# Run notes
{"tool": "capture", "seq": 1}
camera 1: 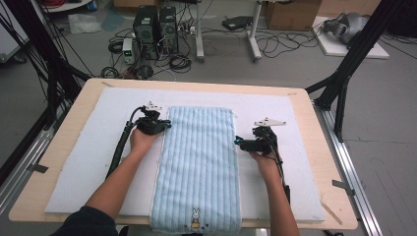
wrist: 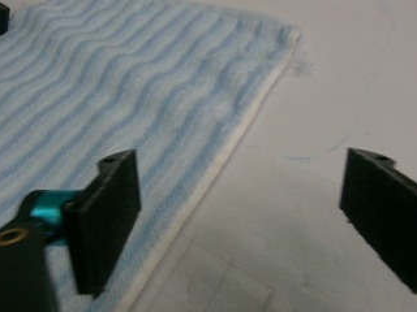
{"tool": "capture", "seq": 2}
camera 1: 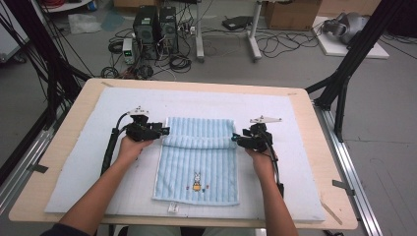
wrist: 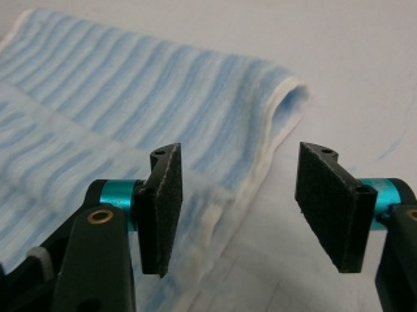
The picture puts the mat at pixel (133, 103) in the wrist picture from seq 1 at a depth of 7.2 inches.
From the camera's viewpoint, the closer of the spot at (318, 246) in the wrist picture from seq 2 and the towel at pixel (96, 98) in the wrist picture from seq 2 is the spot at (318, 246) in the wrist picture from seq 2.
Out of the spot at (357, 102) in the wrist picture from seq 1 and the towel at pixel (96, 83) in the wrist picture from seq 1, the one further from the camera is the towel at pixel (96, 83) in the wrist picture from seq 1.
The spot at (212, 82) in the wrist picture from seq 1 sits 7.4 inches from the camera.
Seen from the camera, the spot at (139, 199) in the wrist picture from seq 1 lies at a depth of 4.1 inches.
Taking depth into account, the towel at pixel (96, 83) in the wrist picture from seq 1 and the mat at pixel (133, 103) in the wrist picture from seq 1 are 1.5 inches apart.
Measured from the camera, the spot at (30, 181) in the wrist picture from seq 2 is 6.2 inches away.
